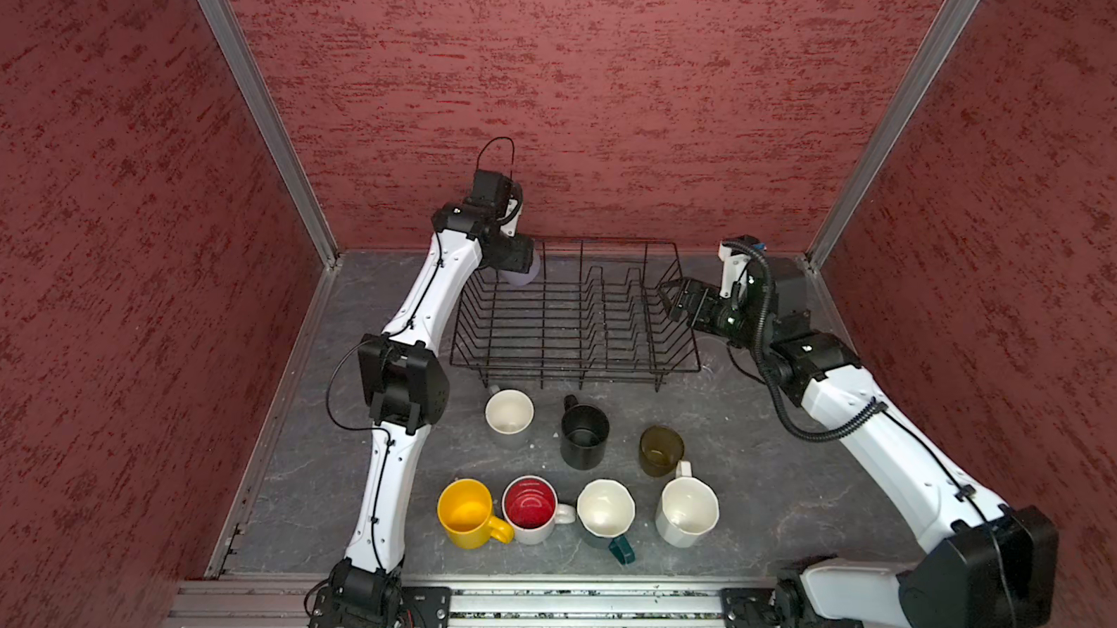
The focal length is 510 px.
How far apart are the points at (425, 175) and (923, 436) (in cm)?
96.8
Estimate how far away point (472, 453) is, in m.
0.917
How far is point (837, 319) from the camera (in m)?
1.197
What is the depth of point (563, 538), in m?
0.829
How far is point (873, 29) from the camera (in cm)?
87.4
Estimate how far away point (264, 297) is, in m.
1.000
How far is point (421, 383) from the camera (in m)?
0.612
